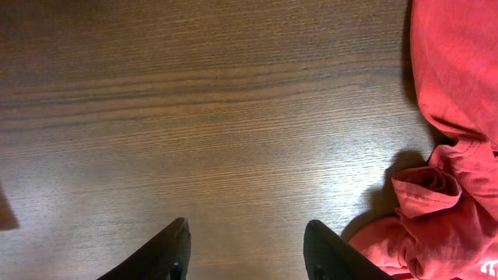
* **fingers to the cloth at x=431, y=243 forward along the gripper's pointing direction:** 85 millimeters
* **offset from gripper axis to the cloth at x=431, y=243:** right 156 millimeters, down 98 millimeters
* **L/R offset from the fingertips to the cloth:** right 156 millimeters
